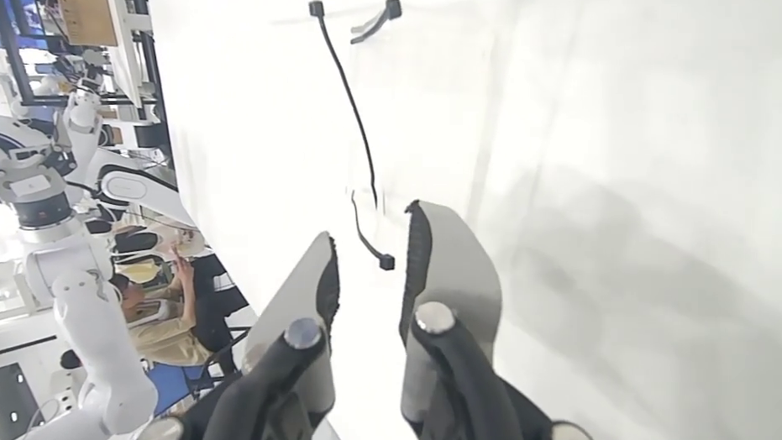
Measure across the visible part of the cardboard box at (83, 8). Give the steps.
Real size ≈ 16.4 cm
Edges: (61, 14), (107, 3)
Size in pixels = √((107 − 61)² + (14 − 3)²) = 47 px
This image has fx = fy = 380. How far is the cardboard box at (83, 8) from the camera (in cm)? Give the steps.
Distance = focal length × real size ÷ size in pixels = 380 × 16.4 ÷ 47 = 132.6 cm
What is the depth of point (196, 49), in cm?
43.0
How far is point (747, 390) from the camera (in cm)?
9.2
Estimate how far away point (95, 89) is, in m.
1.454
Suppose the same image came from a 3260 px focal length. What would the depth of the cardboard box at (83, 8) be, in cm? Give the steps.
Distance = focal length × real size ÷ size in pixels = 3260 × 16.4 ÷ 47 = 1137.5 cm
